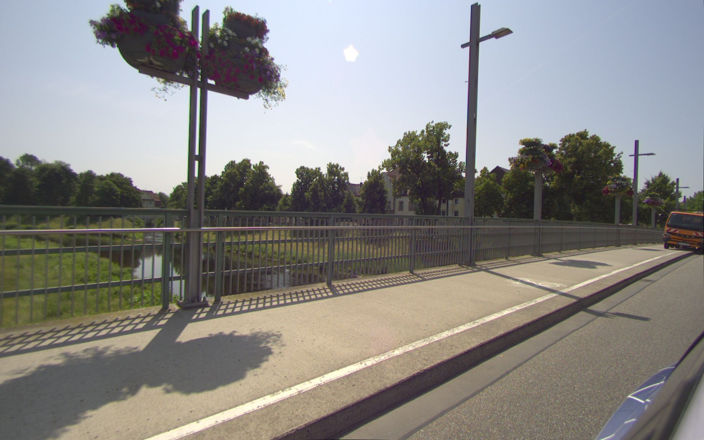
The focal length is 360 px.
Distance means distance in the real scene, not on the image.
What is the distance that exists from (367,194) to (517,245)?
6557 cm

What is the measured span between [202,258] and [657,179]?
203 feet

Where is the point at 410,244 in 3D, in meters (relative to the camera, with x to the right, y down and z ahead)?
(1.43, 0.63, 8.29)

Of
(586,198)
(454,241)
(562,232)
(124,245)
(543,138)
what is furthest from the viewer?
(586,198)

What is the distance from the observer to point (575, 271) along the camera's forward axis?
937cm

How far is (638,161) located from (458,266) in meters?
23.5

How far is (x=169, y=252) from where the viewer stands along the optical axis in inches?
192

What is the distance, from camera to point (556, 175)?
181 feet

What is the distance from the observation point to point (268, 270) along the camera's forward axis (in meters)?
5.79

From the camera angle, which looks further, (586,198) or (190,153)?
(586,198)

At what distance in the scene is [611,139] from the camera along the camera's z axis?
49.9 metres

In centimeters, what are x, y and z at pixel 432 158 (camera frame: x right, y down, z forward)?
(1529, -985, 6548)

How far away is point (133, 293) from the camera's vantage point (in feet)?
91.6

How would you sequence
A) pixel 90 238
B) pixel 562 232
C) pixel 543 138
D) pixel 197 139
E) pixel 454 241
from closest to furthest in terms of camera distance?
pixel 90 238, pixel 197 139, pixel 454 241, pixel 543 138, pixel 562 232

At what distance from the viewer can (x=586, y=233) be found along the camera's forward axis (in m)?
17.1

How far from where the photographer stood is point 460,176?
59.6m

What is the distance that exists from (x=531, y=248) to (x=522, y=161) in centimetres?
295

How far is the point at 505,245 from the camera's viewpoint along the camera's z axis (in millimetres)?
11541

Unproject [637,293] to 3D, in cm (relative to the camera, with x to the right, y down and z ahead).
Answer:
(597, 154, 749)

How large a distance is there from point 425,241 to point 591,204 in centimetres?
5349

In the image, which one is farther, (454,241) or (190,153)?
(454,241)

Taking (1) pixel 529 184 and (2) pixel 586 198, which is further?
(1) pixel 529 184

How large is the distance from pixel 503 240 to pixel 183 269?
9596 millimetres
